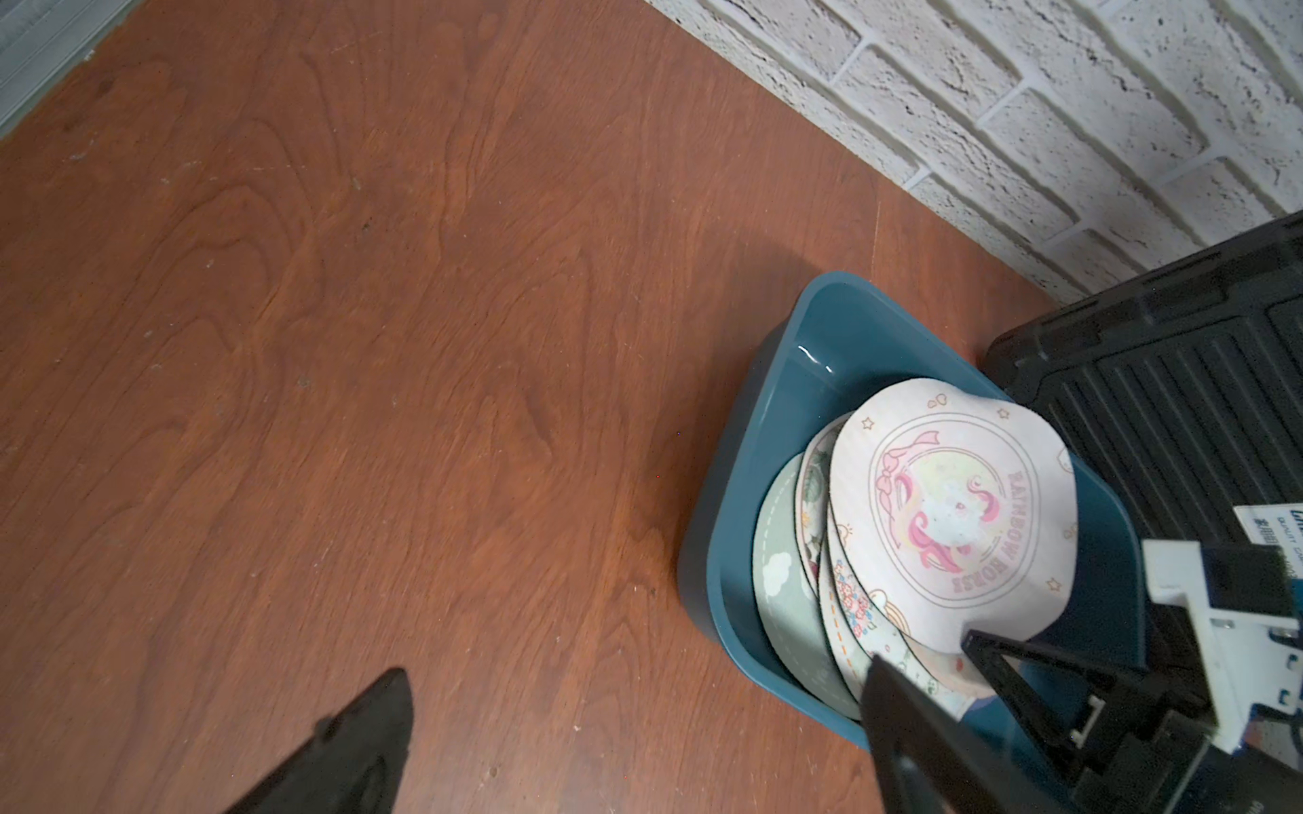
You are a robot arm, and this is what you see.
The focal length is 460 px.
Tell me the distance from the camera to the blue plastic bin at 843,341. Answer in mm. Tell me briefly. It's roughly 347 mm from the lens.
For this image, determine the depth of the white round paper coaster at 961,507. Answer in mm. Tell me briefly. 334 mm or so.
